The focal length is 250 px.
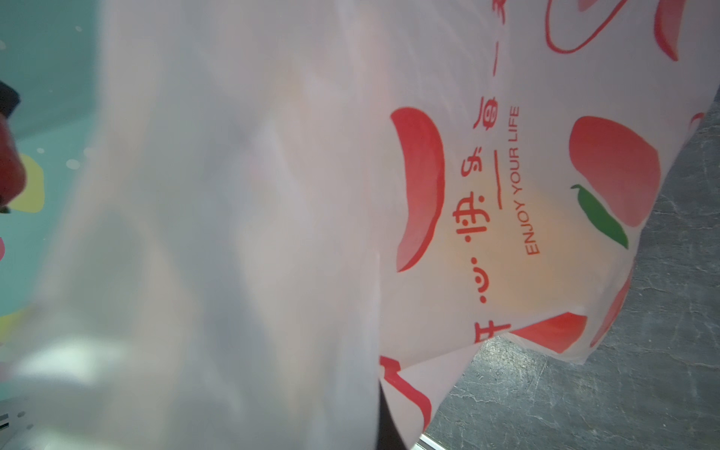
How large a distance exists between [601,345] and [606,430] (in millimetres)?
76

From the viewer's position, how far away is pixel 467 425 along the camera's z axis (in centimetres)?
31.2

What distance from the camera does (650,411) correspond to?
0.227 metres

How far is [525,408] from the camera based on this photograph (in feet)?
0.913

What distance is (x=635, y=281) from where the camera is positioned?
22.9cm

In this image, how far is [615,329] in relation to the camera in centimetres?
23.7

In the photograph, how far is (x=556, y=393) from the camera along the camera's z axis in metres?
0.263

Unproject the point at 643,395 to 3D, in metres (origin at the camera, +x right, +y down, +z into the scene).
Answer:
(0.262, 0.153, 0.229)

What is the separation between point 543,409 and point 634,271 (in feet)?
0.528

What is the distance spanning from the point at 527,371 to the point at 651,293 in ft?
0.433

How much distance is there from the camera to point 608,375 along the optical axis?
241 mm

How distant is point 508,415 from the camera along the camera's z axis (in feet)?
0.944

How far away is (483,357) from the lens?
300 millimetres

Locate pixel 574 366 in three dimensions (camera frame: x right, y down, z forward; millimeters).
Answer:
(223, 143, 255)

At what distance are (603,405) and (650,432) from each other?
0.106 feet

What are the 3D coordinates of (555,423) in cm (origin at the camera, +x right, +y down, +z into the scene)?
(21.1, 20.4, 26.4)

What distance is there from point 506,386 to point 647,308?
15.1 centimetres
